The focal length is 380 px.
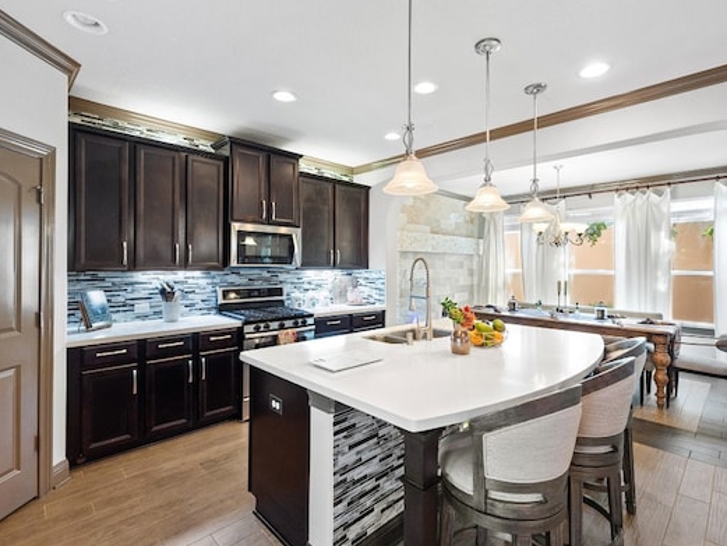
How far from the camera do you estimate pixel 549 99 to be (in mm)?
2932

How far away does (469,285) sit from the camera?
7.00 metres

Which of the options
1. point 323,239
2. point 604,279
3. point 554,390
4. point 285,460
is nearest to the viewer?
point 554,390

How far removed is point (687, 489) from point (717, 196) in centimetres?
418

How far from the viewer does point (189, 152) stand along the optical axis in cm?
345

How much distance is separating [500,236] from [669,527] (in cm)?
528

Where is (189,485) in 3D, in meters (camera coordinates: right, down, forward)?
(-1.12, 1.37, 2.49)

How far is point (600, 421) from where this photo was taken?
1.63 metres

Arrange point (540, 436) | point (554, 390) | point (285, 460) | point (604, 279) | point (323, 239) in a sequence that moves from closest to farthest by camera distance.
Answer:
point (540, 436)
point (554, 390)
point (285, 460)
point (323, 239)
point (604, 279)

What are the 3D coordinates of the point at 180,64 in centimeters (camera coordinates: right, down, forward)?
(-119, -136, 256)

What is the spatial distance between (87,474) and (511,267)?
661 cm

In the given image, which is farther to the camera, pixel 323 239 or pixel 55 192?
pixel 323 239

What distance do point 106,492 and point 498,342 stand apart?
2.60 m

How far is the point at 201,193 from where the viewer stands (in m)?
3.55

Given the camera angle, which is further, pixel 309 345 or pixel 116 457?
pixel 116 457

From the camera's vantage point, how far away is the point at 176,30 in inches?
86.0

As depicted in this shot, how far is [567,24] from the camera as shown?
205 centimetres

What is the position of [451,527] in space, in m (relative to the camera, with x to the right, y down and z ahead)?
(0.37, 1.06, 1.58)

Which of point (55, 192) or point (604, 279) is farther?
point (604, 279)

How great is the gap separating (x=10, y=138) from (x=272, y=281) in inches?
99.8

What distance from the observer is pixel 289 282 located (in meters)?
4.55

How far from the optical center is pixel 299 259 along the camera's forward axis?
4.22 metres

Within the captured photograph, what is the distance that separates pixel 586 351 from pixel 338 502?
1.59 metres
